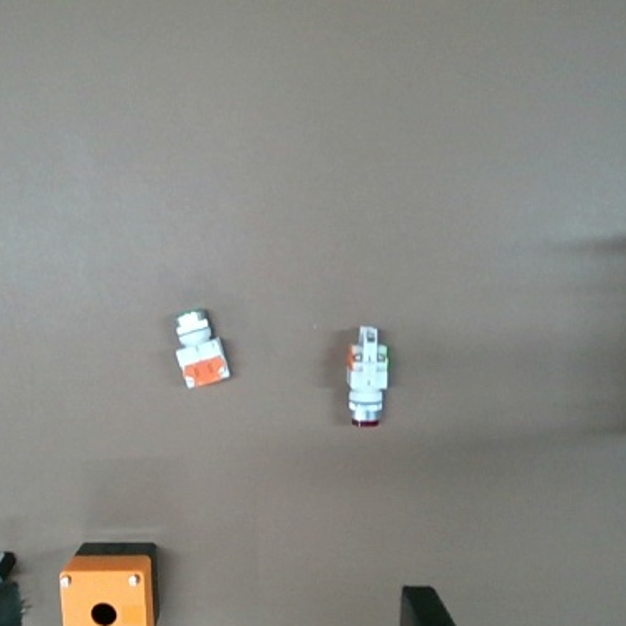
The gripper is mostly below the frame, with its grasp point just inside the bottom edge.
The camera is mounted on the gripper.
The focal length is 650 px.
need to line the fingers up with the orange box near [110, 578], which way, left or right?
It's left for the orange box near [110, 578].

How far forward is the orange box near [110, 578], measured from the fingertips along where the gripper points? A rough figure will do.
Close to 36 centimeters.

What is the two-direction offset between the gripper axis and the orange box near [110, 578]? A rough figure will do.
The gripper should go 11 centimeters to the left and 14 centimeters down.

